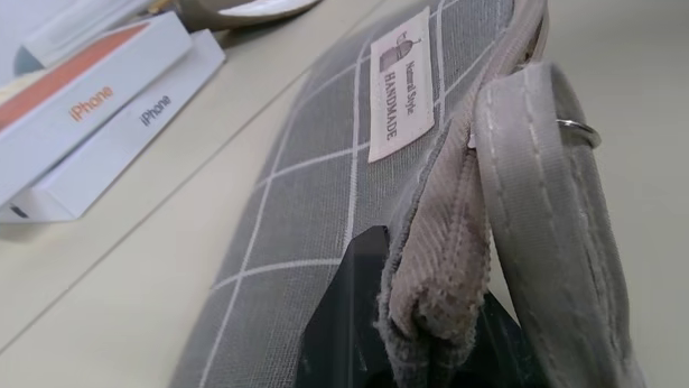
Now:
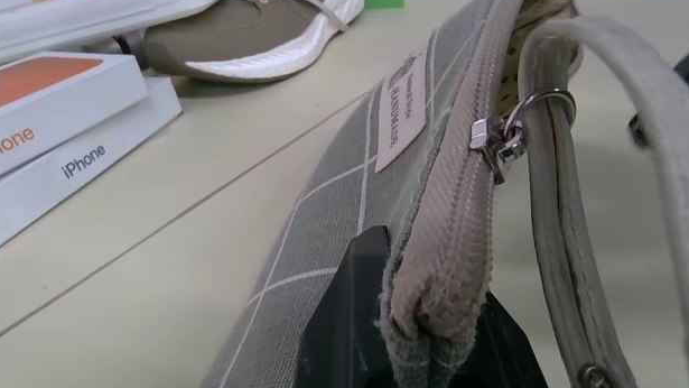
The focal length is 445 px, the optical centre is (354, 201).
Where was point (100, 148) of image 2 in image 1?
[165, 98]
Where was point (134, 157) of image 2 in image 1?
[195, 102]
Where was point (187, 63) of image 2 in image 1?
[220, 12]
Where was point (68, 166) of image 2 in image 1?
[144, 115]
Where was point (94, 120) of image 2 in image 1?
[155, 73]
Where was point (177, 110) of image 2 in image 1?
[222, 57]
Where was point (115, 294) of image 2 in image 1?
[200, 192]
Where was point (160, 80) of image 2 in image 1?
[201, 32]
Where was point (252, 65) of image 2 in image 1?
[277, 0]
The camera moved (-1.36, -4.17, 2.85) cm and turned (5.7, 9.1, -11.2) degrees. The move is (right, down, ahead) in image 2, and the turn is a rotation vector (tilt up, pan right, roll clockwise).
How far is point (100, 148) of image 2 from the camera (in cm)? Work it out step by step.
Match in image 1: (165, 98)
Lens distortion: small
Corrected for the turn = (165, 98) rotated by (-5.7, -9.1, 11.2) degrees = (102, 94)
Disparity in y = 94 - 148 = -54 px
Pixels from centre = 94 - 201 = -107 px
Depth = (focal length * move down - pixels from centre * move ahead) / disparity = (445 * (-4.17) - (-107) * 2.85) / (-54) = (-1855.65 - (-304.95)) / (-54) = -1550.7 / (-54) = 28.7 cm
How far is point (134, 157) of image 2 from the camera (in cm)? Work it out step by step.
Match in image 1: (195, 102)
Lens distortion: small
Corrected for the turn = (195, 102) rotated by (-5.7, -9.1, 11.2) degrees = (134, 105)
Disparity in y = 105 - 157 = -52 px
Pixels from centre = 105 - 201 = -96 px
Depth = (focal length * move down - pixels from centre * move ahead) / disparity = (445 * (-4.17) - (-96) * 2.85) / (-52) = (-1855.65 - (-273.6)) / (-52) = -1582.05 / (-52) = 30.4 cm
